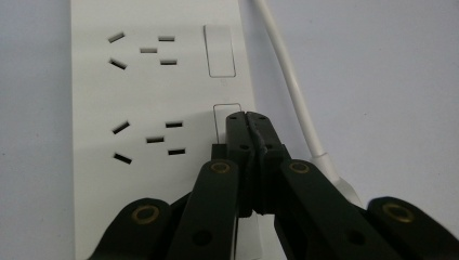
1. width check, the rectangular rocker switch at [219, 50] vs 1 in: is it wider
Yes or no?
no
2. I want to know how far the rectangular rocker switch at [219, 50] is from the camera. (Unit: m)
Depth: 0.123 m.
